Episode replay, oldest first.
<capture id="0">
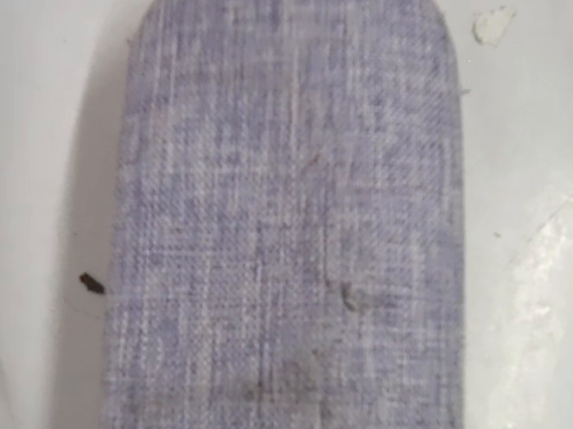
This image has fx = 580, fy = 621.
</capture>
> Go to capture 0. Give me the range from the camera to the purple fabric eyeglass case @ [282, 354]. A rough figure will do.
Around 9 centimetres.
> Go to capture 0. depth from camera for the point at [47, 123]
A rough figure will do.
Around 13 centimetres.
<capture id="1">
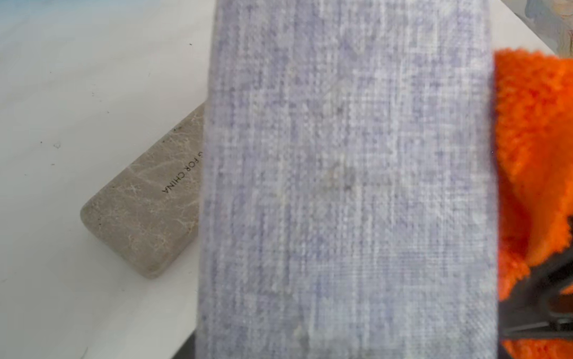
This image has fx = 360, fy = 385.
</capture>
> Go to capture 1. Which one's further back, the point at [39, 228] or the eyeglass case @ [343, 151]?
The point at [39, 228].
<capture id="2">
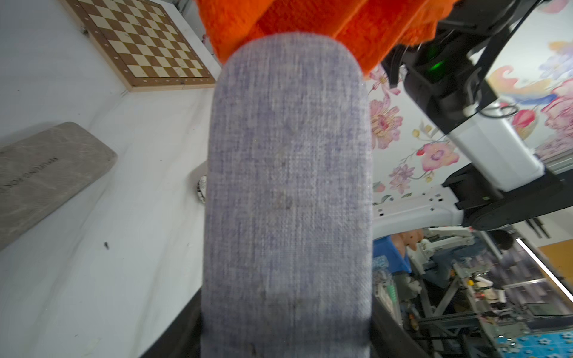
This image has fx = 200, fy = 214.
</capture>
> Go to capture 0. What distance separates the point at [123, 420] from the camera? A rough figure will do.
Around 8 centimetres.
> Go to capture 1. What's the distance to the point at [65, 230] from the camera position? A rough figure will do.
Around 29 centimetres.
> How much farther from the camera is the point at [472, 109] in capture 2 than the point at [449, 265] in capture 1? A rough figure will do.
18 centimetres.
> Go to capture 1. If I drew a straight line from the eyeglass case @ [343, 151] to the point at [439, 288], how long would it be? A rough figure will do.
Around 3 centimetres.
